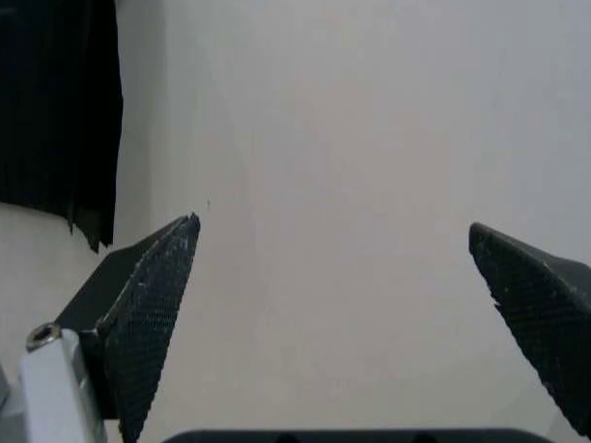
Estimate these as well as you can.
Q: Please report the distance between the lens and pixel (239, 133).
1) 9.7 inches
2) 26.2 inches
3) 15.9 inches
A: 3)
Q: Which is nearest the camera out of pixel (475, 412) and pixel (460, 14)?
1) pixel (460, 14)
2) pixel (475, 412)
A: 1)
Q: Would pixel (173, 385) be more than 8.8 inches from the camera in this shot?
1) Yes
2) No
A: 1)
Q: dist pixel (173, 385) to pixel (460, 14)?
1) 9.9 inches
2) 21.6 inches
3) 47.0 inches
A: 2)
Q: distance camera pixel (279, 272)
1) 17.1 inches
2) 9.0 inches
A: 1)
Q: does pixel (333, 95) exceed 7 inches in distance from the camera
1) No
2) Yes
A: 2)
